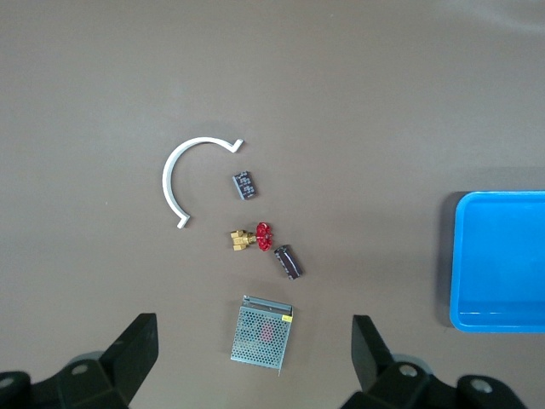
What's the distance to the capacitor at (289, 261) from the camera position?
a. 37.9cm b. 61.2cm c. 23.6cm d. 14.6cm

b.

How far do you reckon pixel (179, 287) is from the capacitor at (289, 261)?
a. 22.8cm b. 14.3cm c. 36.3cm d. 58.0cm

a.

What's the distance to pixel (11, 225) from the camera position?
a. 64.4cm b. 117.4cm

a.

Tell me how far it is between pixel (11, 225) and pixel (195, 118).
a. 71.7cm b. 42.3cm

b.

